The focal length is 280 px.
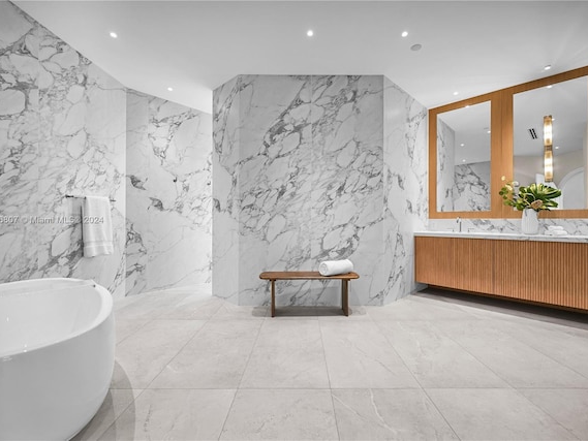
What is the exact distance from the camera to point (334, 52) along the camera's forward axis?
2.73 m

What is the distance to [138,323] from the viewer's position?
267 centimetres

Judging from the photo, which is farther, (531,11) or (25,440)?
(531,11)

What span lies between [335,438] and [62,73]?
3751mm

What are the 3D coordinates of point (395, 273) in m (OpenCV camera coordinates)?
(1.21, 0.63, 3.30)

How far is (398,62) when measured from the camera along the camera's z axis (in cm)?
287

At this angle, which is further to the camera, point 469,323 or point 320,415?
point 469,323

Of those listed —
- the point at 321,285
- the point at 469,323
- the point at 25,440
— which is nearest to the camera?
the point at 25,440

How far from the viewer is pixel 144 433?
1285 mm

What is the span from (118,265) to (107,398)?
7.51 feet

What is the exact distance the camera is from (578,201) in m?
2.87

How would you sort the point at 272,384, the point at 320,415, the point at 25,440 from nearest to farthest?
the point at 25,440
the point at 320,415
the point at 272,384

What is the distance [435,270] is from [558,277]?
3.72ft

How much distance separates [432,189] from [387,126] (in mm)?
1267

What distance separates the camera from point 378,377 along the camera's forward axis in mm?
1693

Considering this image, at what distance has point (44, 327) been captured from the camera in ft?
6.30

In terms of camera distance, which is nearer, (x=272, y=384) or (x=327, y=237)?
(x=272, y=384)

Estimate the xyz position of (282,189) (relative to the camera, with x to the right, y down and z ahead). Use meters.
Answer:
(-0.12, -0.35, 3.17)

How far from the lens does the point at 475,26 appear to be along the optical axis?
7.62ft

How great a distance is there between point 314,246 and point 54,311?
2.25 metres

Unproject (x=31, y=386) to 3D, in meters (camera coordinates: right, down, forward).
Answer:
(-0.95, 0.61, 1.05)

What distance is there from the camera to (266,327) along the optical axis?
2.53 meters

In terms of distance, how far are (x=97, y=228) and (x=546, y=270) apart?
15.2 ft
